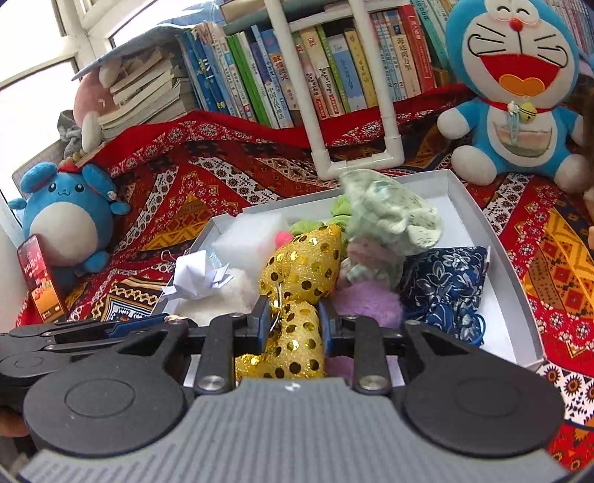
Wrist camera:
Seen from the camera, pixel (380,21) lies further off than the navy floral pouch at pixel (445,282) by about 128 mm.
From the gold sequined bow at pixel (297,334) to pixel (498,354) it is 136 mm.
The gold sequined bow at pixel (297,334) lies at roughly 122 mm from the camera.
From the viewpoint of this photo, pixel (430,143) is 363 mm away.
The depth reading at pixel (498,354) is 132 mm.
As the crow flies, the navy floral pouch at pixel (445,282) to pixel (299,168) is 323 mm.
